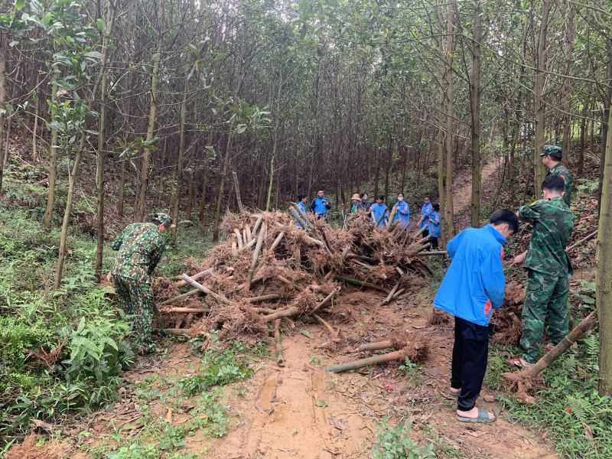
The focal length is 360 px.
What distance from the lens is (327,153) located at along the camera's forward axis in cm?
2097

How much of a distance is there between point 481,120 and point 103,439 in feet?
54.7

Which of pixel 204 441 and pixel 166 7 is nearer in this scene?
pixel 204 441

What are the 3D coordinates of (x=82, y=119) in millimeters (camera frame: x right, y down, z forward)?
(-2939, -1442, 4789)

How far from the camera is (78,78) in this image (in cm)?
459

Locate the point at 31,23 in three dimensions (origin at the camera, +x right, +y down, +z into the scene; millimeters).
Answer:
(-3396, -2553, 4516)

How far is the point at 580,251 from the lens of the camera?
6.31 m

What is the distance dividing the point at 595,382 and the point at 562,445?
953 millimetres

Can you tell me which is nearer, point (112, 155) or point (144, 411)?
point (144, 411)

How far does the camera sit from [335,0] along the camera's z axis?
155 inches

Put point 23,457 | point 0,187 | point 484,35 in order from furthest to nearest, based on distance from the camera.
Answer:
1. point 484,35
2. point 0,187
3. point 23,457

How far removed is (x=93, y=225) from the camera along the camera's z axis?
9.06 m

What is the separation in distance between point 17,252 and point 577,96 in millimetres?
12825

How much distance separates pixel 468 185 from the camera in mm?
20891

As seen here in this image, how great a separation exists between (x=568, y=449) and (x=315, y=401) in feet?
7.29

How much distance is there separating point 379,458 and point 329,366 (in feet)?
5.42

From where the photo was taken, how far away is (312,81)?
57.1ft

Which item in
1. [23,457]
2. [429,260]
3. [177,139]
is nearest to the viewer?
[23,457]

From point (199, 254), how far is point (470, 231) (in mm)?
7212

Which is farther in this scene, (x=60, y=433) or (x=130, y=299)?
(x=130, y=299)

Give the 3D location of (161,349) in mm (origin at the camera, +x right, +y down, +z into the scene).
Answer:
(-1966, 1643, 4973)

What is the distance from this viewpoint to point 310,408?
3.73 meters

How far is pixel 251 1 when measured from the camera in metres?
10.5
